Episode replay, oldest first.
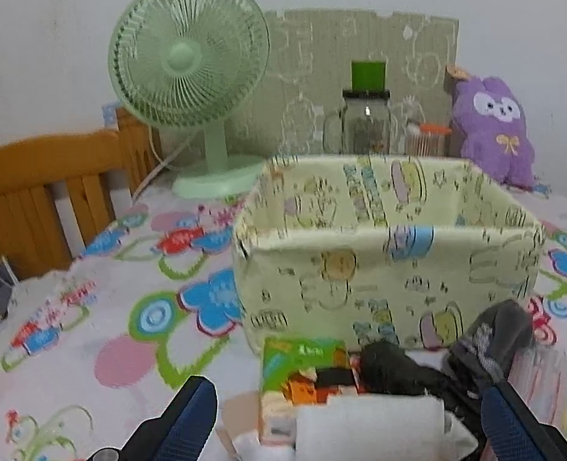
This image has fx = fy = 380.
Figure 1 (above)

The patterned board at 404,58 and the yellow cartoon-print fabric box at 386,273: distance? Approx. 21.7 inches
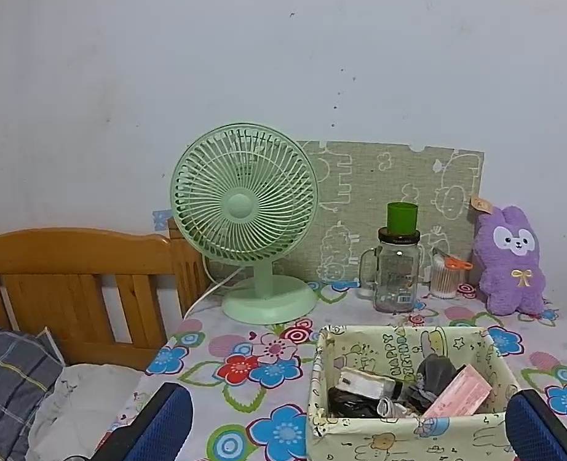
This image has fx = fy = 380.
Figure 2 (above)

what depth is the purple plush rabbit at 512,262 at Approx. 23.5 inches
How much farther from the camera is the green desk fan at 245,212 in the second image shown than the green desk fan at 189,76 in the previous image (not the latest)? 3.3 inches
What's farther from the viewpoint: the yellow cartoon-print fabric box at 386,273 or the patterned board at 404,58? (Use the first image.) The patterned board
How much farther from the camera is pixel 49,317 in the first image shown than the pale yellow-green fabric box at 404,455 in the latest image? 2.1 inches
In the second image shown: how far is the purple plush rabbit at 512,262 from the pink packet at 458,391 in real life Approx. 15.1 inches
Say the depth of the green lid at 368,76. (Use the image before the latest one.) Approx. 20.4 inches
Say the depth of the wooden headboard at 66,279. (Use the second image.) Approx. 33.3 inches
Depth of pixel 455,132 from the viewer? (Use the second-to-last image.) Approx. 24.0 inches
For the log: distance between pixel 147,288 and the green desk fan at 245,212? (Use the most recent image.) Approx. 16.4 inches
